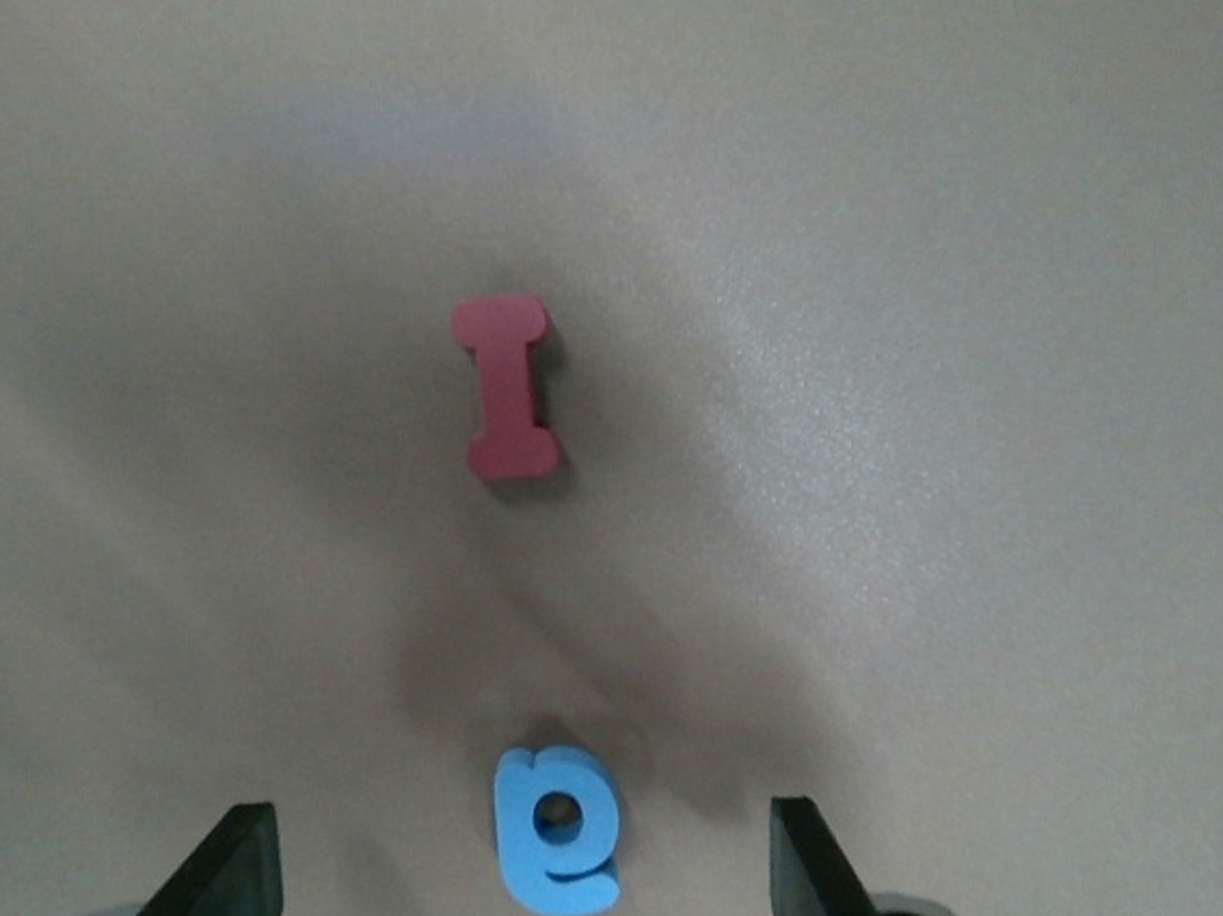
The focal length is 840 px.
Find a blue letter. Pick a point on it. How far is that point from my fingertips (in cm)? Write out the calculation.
Where the fingertips would meet: at (527, 817), depth: about 16.4 cm
Blue letter: at (556, 865), depth: about 16.0 cm
Forward = object depth - fingertip depth = 16.0 - 16.4 = -0.4 cm
Right of the fingertips: about 0.6 cm
Down from the fingertips: about 0.8 cm
Distance = sqrt(forward^2 + right^2 + down^2) = sqrt((-0.4)^2 + 0.6^2 + 0.8^2) = 1.1 cm
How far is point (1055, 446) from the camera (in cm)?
15.4
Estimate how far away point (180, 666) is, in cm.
16.6
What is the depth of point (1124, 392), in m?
0.152
